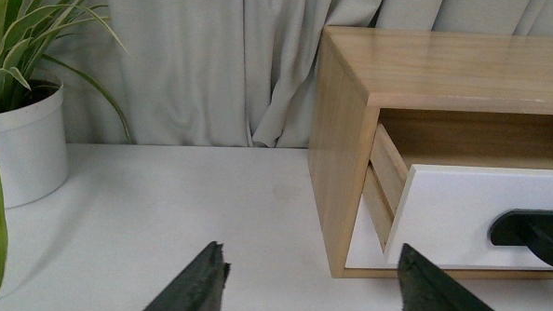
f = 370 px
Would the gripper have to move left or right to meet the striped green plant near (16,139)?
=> left
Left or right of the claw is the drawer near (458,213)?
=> right
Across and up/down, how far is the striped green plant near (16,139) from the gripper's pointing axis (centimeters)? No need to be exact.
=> left: 30 cm, down: 10 cm
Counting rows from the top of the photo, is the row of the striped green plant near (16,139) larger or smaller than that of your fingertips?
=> smaller
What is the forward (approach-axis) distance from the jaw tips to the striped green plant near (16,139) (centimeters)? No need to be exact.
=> 32 cm
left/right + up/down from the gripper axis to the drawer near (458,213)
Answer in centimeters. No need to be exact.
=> right: 11 cm, down: 6 cm
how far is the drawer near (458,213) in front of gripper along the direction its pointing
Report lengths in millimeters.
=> 119 mm
